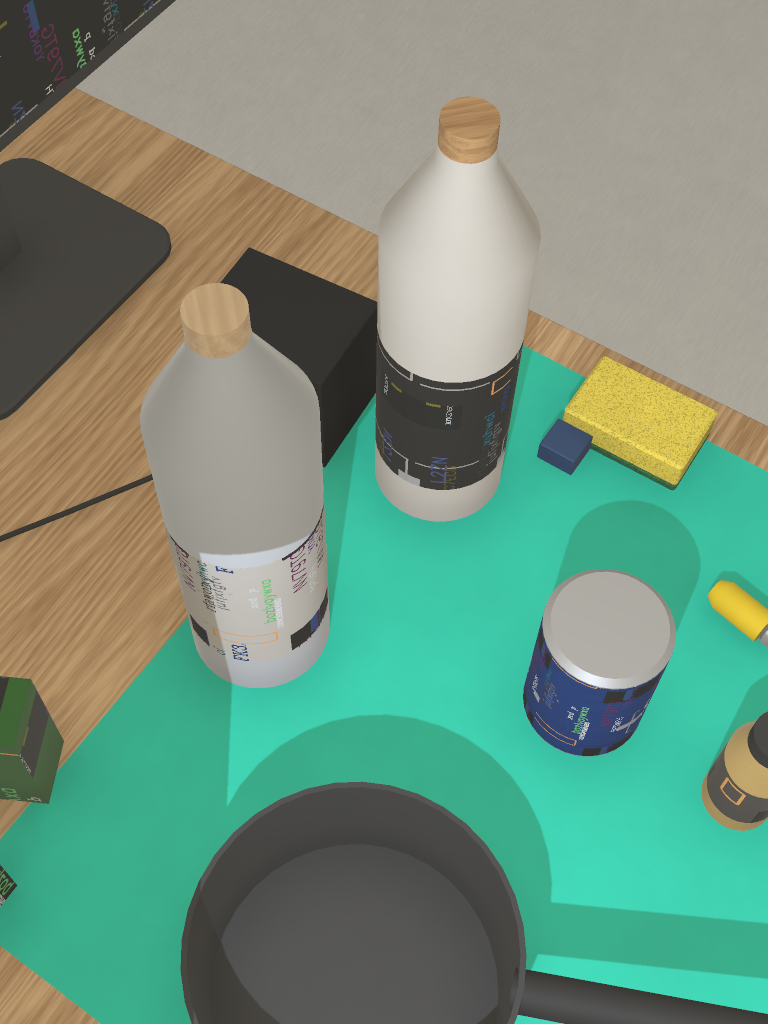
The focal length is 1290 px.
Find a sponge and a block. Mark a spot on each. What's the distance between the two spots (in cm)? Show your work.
Sponge: at (640, 422), depth ≈ 88.3 cm
Block: at (564, 446), depth ≈ 88.6 cm
Offset in the image plane ≈ 5.4 cm
Depth offset = 88.6 − 88.3 = 0.3 cm
Straight-line distance = √(offset in the image plane² + depth offset²) = √(5.4² + 0.3²) = 5.4 cm
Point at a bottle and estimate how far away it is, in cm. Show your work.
Position in the image: (451, 319)
Edges: (377, 307), (528, 310)
Size in pixels = √((528 − 377)² + (310 − 307)²) = 151 px
Actual size ≈ 8.5 cm
Depth = focal length × actual size / size in pixels = 1290 × 8.5 / 151 = 72.6 cm
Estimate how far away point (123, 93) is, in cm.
241.9
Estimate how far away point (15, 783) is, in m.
0.739
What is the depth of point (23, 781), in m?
0.735
